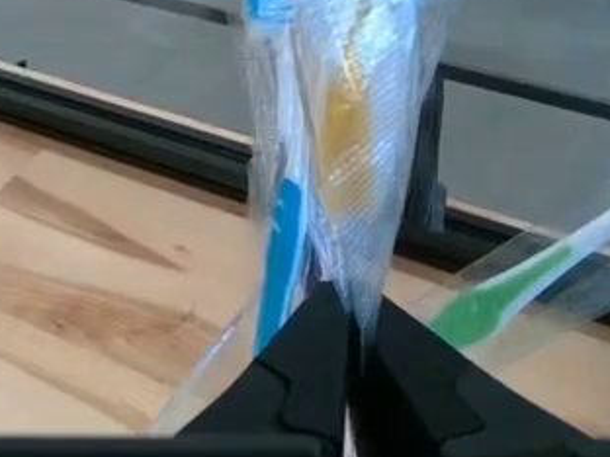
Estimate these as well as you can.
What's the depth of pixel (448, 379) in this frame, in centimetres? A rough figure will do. 7 cm
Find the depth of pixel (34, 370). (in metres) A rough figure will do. 0.24 m
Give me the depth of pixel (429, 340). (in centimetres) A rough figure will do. 8 cm
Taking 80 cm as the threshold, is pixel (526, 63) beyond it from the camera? Yes
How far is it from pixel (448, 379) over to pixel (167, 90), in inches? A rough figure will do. 69 in
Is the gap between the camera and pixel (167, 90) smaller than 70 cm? No
